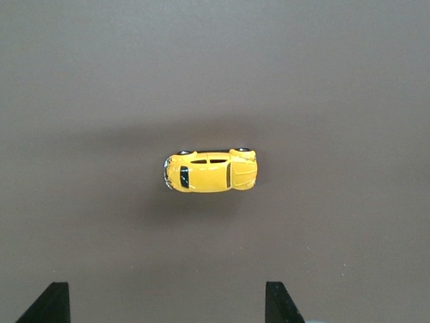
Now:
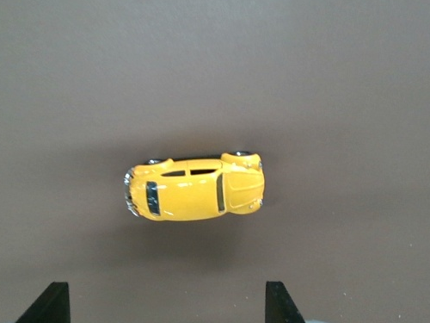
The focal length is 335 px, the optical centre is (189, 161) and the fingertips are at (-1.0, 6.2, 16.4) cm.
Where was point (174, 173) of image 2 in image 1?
[198, 161]
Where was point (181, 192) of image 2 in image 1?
[203, 174]
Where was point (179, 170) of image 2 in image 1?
[202, 159]
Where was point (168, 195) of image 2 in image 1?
[195, 175]
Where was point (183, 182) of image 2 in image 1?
[205, 167]
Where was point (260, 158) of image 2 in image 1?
[255, 153]
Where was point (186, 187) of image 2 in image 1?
[206, 170]
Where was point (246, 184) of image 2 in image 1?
[245, 170]
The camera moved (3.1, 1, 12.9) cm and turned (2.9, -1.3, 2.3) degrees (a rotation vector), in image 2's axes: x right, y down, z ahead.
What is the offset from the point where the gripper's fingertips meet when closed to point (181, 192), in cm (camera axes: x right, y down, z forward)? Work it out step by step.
Same point in image 1: (203, 174)
Lens distortion: small
With the camera's turn undone = (203, 174) rotated by (-2.9, 1.3, -2.3) degrees = (212, 190)
Shift in x = 212 − 181 = 31 px
Pixels from centre = 212 − 189 = 23 px
Depth = (focal length × move right − pixels from centre × move ahead) ÷ shift = (335 × 3.1 − 23 × 12.9) ÷ 31 = (1038.5 − 296.7) ÷ 31 = 741.8 ÷ 31 = 23.9 cm
Right of the camera = (x − centre x) × depth ÷ focal length = (181 − 189) × 23.9 ÷ 335 = -0.6 cm
Down from the camera = (y − centre y) × depth ÷ focal length = (192 − 161) × 23.9 ÷ 335 = 2.2 cm
Offset = (right, down, depth) − fingertips = (-0.6, 2.2, 23.9) − (-1.0, 6.2, 16.4) = (0.4, -4.0, 7.5) cm
Between the fingers? no
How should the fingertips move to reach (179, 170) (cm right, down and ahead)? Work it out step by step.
Same point in image 1: (202, 159)
Lens distortion: small
With the camera's turn undone = (202, 159) rotated by (-2.9, 1.3, -2.3) degrees = (210, 175)
Shift in x = 210 − 179 = 31 px
Pixels from centre = 210 − 189 = 21 px
Depth = (focal length × move right − pixels from centre × move ahead) ÷ shift = (335 × 3.1 − 21 × 12.9) ÷ 31 = (1038.5 − 270.9) ÷ 31 = 767.6 ÷ 31 = 24.8 cm
Right of the camera = (x − centre x) × depth ÷ focal length = (179 − 189) × 24.8 ÷ 335 = -0.7 cm
Down from the camera = (y − centre y) × depth ÷ focal length = (170 − 161) × 24.8 ÷ 335 = 0.7 cm
Offset = (right, down, depth) − fingertips = (-0.7, 0.7, 24.8) − (-1.0, 6.2, 16.4) = (0.3, -5.5, 8.4) cm
Between the fingers? no
